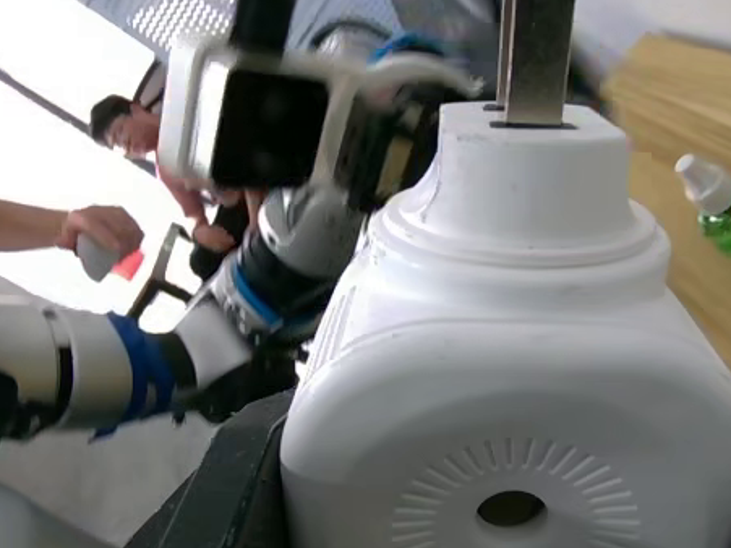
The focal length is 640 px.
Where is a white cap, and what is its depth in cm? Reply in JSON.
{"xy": [712, 188], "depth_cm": 39.6}
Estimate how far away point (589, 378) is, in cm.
6.6
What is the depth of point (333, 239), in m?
0.338
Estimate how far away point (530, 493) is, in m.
0.079
